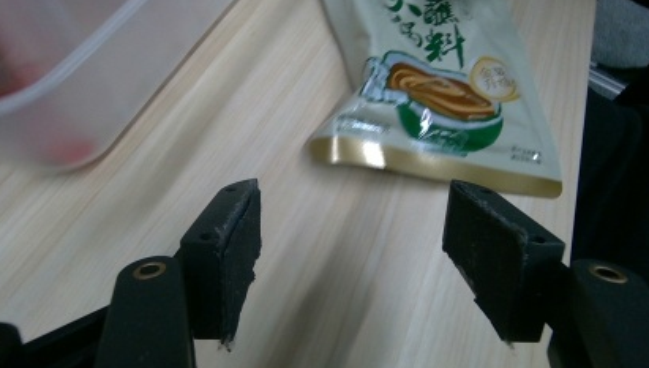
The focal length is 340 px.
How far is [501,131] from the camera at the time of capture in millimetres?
169

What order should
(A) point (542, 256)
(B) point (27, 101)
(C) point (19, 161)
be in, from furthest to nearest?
(C) point (19, 161)
(B) point (27, 101)
(A) point (542, 256)

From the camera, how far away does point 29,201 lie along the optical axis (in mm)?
126

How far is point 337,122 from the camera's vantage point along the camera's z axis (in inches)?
5.90

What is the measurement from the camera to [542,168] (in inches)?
6.61

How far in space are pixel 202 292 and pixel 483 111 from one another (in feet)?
0.515

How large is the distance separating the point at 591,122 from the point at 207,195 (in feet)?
0.945

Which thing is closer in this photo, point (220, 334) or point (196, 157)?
point (220, 334)

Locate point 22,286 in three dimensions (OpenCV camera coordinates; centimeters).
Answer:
(-10.2, 3.5, 11.5)

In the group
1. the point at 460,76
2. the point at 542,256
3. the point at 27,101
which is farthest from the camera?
the point at 460,76

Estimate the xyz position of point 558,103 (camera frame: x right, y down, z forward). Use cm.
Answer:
(13.2, -4.6, 19.2)

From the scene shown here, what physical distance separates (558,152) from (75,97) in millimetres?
210

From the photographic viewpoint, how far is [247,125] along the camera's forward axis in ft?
0.505

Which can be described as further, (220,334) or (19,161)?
(19,161)

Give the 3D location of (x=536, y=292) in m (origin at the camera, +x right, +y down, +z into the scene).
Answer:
(0.040, 0.021, 0.065)

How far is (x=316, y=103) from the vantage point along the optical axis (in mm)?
165

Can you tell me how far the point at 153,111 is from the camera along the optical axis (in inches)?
5.87

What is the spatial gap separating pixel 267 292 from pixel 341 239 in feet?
0.117

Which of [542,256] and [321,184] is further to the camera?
[321,184]

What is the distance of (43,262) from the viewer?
119 mm

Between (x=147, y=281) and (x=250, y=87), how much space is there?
4.69 inches

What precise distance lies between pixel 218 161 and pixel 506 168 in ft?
0.433

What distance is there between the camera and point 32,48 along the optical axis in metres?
0.102
